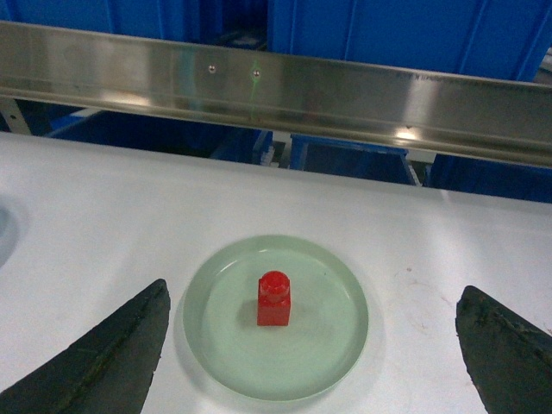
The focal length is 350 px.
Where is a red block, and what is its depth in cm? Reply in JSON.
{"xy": [274, 292], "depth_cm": 31.1}
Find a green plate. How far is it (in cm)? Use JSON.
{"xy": [294, 361], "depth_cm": 31.7}
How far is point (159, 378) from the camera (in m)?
0.30
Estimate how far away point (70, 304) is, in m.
0.35
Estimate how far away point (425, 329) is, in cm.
35.3
